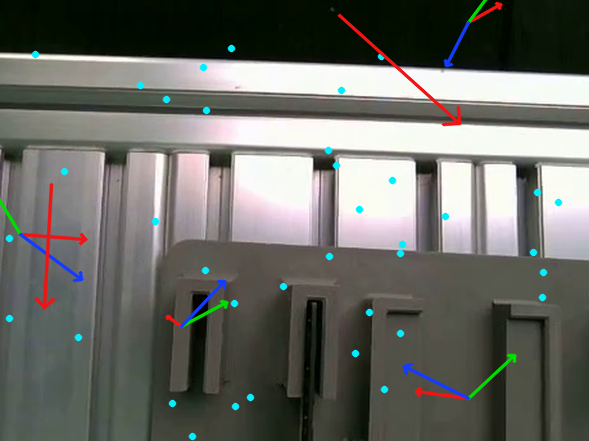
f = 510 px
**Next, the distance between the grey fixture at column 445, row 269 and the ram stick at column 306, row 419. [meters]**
Approximately 0.073 metres.

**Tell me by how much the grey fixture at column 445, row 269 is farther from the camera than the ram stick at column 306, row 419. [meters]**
Approximately 0.025 metres.

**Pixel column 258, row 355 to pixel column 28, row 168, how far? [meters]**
Approximately 0.109 metres.

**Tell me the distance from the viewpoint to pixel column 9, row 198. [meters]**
Approximately 0.182 metres.

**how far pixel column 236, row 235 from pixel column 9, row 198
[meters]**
Approximately 0.085 metres.

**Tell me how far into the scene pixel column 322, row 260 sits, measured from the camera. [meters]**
Approximately 0.183 metres.

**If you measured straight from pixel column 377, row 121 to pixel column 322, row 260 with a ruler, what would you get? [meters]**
Approximately 0.059 metres.

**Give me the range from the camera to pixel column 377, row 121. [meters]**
Approximately 0.199 metres.

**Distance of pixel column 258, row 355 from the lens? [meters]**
Approximately 0.177 metres.

